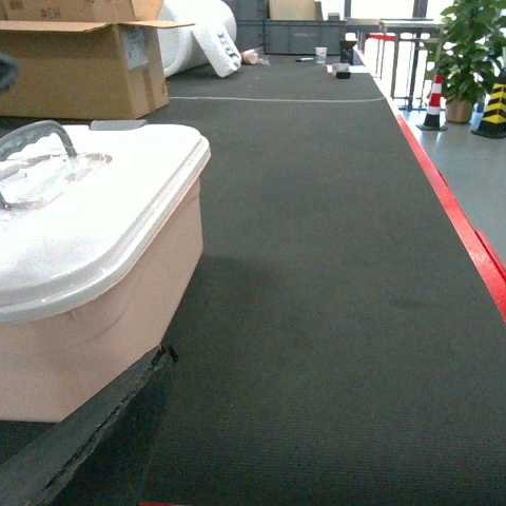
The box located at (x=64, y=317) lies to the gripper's left.
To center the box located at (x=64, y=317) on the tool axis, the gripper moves 16 cm left and 9 cm down.
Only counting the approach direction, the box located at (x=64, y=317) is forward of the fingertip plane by 13 cm.
